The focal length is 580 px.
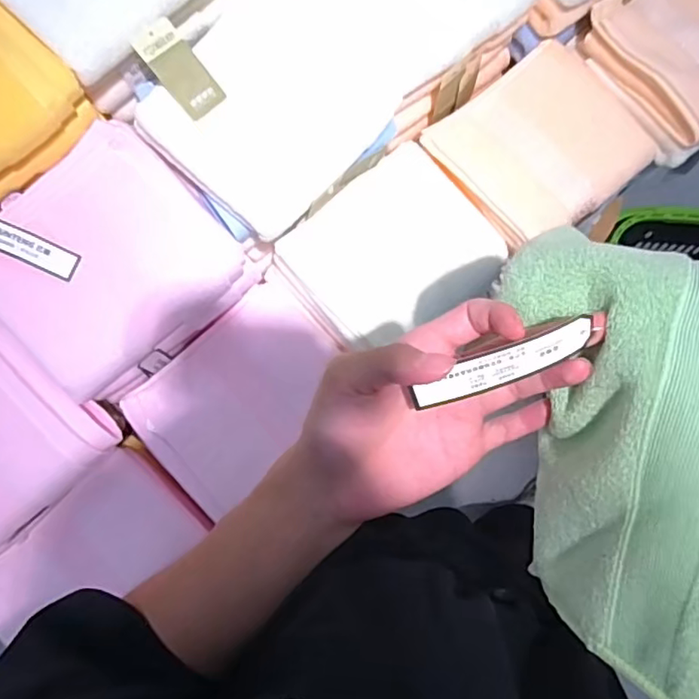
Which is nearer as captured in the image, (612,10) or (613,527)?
(613,527)

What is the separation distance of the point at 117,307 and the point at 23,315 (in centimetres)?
8.2

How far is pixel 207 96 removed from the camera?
0.513 meters

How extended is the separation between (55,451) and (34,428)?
26 mm

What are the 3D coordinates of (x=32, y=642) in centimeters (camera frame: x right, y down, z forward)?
(-19.7, 18.3, 35.8)

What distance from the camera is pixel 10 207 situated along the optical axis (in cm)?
52.1

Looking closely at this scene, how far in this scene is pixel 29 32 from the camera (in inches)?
19.08

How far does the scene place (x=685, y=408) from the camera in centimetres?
26.1

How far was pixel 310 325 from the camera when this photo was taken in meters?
0.586

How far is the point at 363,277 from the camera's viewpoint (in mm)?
591

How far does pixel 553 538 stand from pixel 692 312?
15.2 centimetres

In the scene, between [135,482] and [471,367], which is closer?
[471,367]

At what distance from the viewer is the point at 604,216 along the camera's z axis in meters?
0.957

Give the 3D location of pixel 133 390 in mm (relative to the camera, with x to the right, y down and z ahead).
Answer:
(-210, 41, 569)

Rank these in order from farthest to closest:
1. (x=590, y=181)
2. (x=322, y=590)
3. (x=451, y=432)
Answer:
(x=590, y=181) > (x=322, y=590) > (x=451, y=432)

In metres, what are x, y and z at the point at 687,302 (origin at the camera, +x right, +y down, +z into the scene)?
(0.160, -0.022, 0.275)

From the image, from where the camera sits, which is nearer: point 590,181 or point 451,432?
point 451,432

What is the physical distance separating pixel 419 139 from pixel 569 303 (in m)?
0.357

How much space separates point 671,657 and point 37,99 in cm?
56.2

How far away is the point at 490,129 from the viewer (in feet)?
1.979

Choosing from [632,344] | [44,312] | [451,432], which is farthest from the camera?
[44,312]

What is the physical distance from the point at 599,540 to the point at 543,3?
53.4 cm

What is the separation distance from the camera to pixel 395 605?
0.365 metres
